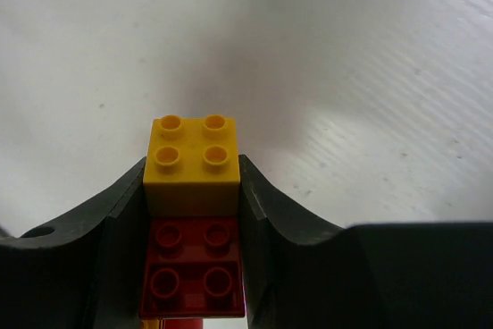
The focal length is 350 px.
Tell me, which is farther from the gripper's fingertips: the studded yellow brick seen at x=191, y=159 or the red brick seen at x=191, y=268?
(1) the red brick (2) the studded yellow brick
1
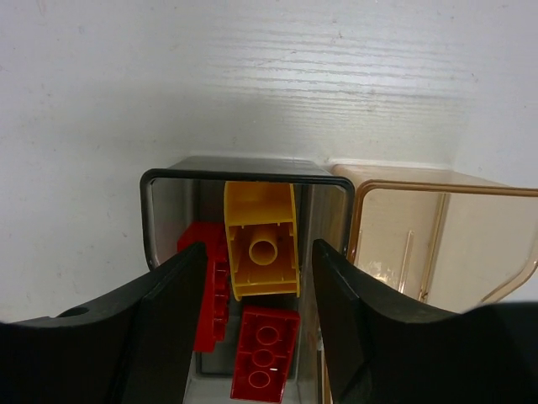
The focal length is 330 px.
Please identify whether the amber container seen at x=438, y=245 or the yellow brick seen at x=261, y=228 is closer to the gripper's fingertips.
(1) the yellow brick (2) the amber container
1
